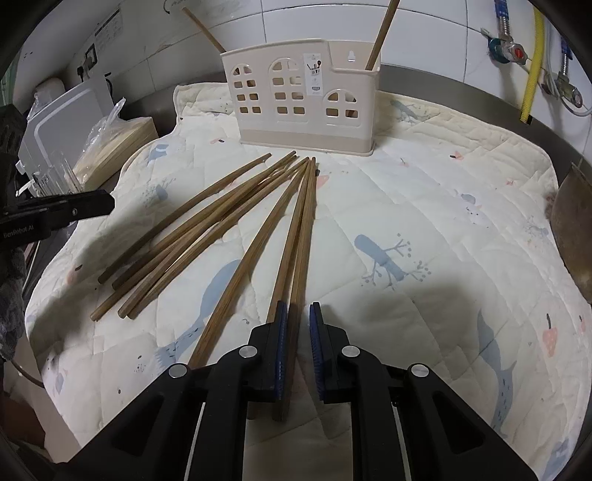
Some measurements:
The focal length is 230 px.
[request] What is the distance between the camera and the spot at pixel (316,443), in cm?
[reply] About 8.3 centimetres from the camera.
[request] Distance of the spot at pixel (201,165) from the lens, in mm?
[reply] Estimated at 271 millimetres.
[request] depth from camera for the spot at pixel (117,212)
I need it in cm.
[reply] It's 22.9 centimetres away.
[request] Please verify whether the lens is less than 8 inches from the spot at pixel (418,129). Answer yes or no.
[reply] no
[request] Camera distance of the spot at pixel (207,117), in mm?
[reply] Somewhere near 362 millimetres.
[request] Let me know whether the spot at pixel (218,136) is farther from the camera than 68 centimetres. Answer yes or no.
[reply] no
